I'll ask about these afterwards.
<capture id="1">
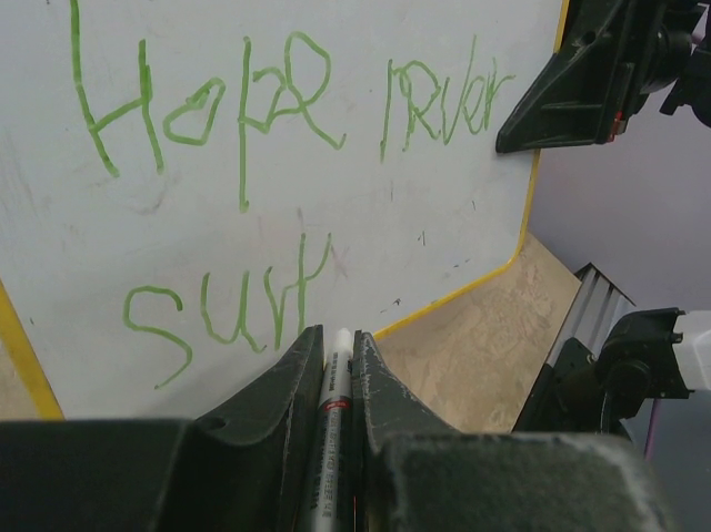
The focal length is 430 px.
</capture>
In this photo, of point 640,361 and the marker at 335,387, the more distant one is point 640,361.
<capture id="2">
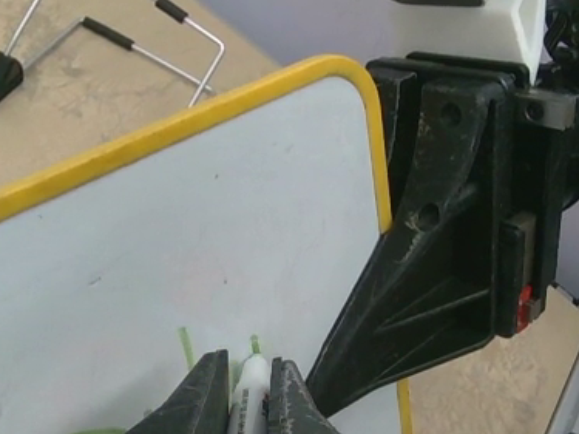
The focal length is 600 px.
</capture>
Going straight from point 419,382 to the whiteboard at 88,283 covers 41.4 cm.
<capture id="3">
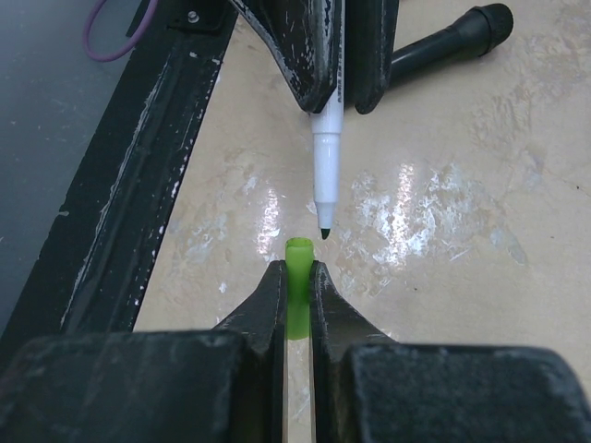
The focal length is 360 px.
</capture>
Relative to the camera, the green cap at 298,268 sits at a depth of 13.5 cm.
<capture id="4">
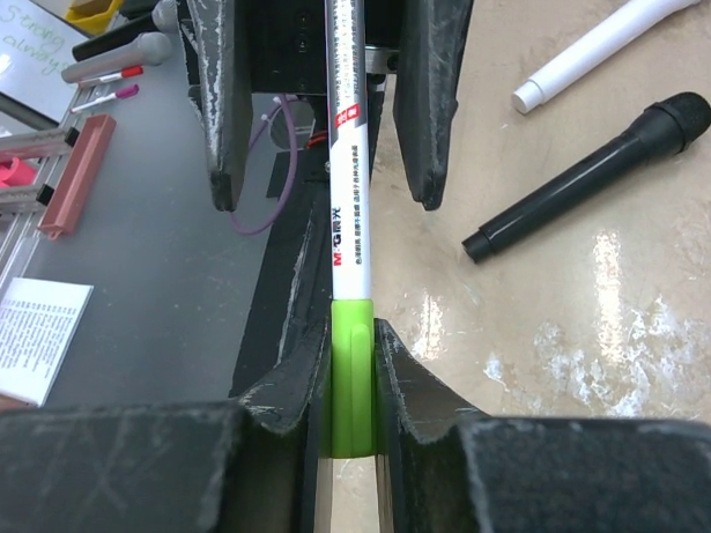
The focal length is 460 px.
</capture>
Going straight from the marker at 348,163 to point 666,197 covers 39.1 cm.
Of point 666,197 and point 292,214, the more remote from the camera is point 292,214.
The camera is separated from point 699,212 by 37.9 cm.
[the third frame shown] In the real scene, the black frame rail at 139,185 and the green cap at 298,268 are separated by 29.2 cm, point to point.
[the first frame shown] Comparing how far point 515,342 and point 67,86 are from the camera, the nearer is point 67,86.
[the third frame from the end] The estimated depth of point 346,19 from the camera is 64.7 cm.
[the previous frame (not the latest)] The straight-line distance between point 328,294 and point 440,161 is 29.9 cm.
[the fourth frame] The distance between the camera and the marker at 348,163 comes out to 11.8 cm.
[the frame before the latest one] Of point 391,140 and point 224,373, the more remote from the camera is point 391,140.
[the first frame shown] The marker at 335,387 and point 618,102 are 27.1 cm apart.
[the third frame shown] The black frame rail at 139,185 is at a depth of 36.9 cm.
